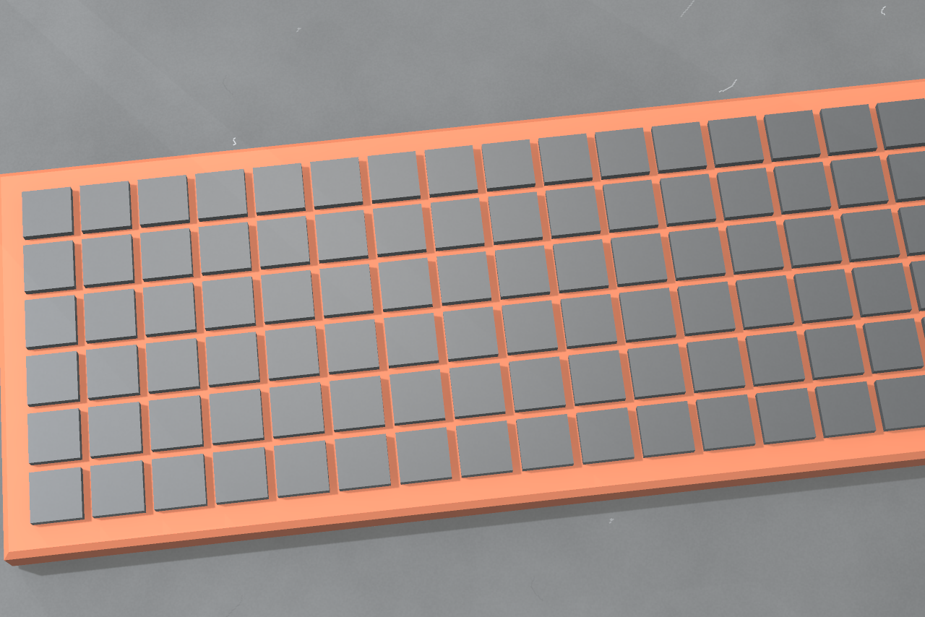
The distance from the keyboard @ (x=461, y=321) to the surface at (x=97, y=184) is 0.13 meters.
The distance between the lens and the surface at (x=287, y=485) is 0.51 meters.
The estimated distance from the surface at (x=874, y=464) to the surface at (x=300, y=128) is 0.22 meters.
Along the camera's viewing axis, the keyboard @ (x=461, y=321) is 0.53 meters out.
